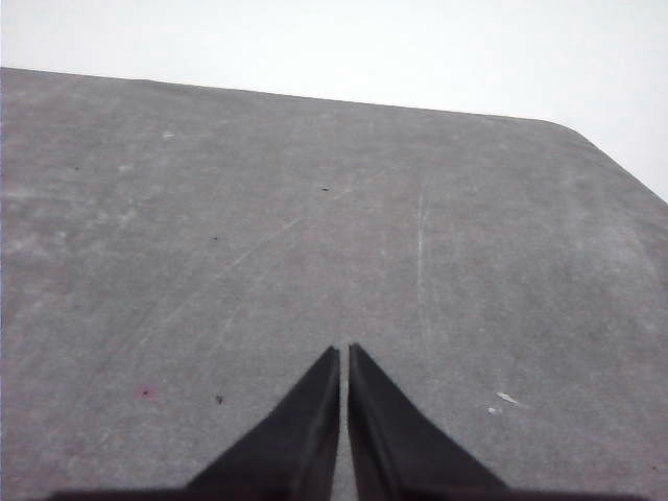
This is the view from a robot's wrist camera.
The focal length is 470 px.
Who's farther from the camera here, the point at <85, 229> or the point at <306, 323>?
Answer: the point at <85, 229>
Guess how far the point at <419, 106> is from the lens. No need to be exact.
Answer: 695 mm
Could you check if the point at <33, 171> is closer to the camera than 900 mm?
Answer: yes
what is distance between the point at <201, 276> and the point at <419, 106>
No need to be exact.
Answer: 483 mm
